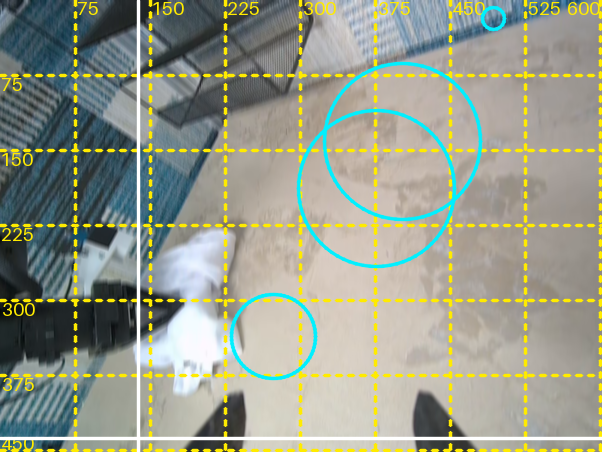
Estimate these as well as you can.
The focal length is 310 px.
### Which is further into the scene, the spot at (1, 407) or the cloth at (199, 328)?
spot at (1, 407)

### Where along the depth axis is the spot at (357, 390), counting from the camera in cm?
25.6

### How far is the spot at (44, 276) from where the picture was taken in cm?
60.7

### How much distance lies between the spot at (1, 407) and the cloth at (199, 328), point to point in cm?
47.6

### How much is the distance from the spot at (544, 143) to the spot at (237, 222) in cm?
40.7

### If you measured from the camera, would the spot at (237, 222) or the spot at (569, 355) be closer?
spot at (569, 355)

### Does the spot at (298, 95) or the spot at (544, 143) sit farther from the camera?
spot at (298, 95)

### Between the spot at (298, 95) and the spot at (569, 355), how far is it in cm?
51.4

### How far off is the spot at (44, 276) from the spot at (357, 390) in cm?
62.6

